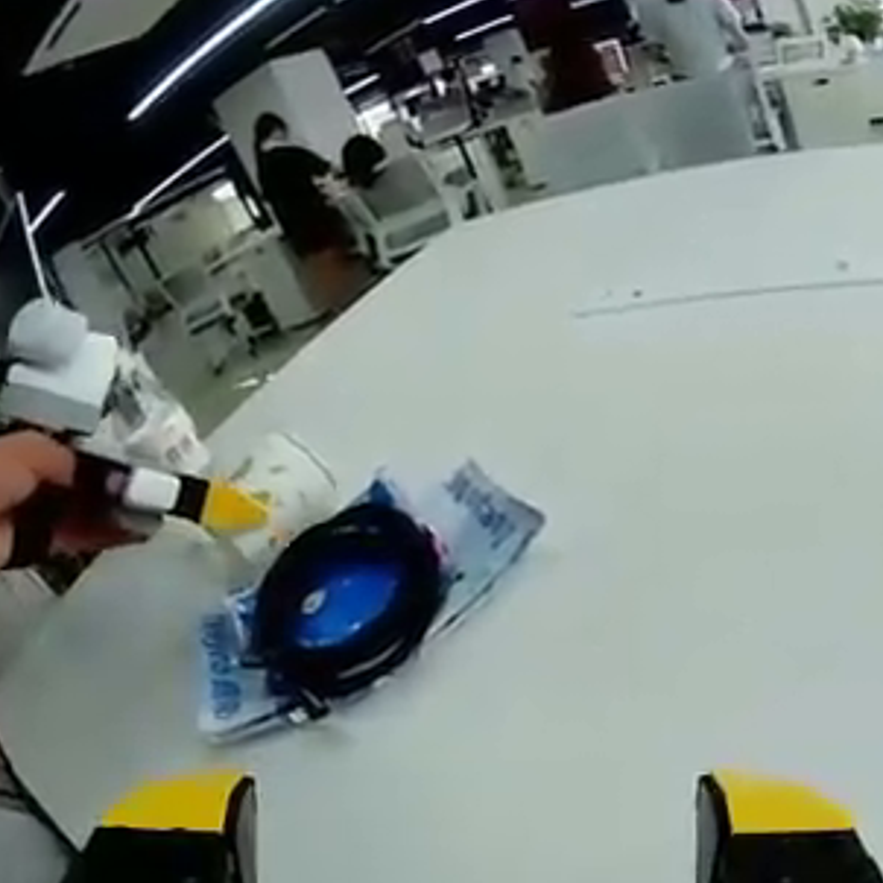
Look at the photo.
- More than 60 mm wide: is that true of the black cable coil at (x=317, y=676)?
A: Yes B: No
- A
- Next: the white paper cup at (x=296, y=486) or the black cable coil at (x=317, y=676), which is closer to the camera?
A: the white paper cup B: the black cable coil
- B
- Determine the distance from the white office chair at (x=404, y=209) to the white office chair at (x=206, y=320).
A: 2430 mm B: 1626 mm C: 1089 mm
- A
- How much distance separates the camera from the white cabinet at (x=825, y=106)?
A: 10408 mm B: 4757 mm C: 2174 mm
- C
